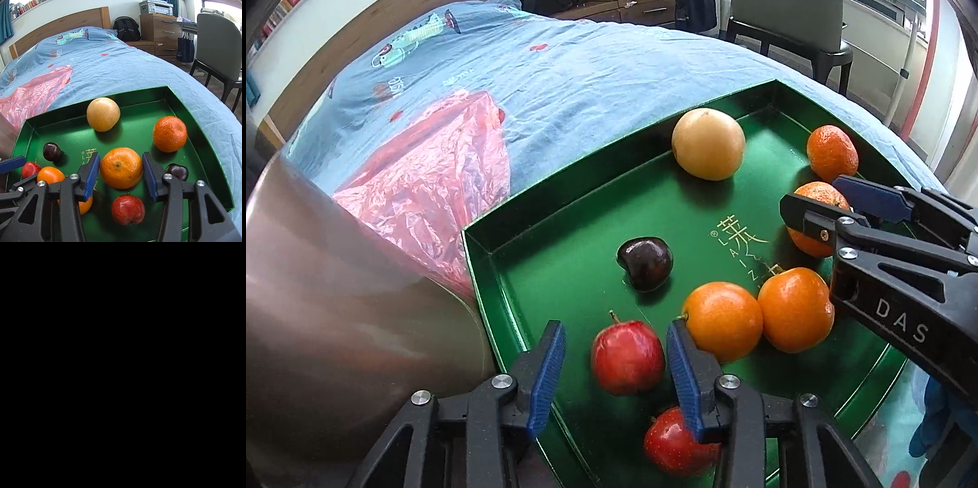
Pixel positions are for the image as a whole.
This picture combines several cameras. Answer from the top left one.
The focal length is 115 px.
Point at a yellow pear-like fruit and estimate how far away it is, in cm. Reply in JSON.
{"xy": [103, 114], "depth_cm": 15.4}
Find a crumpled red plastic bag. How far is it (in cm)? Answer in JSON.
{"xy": [31, 93], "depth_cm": 31.5}
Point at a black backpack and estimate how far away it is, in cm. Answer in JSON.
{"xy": [127, 28], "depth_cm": 107.5}
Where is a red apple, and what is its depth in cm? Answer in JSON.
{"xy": [127, 209], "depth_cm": 8.0}
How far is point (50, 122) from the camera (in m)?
0.201
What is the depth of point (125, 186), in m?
0.103
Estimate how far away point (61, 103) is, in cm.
24.1
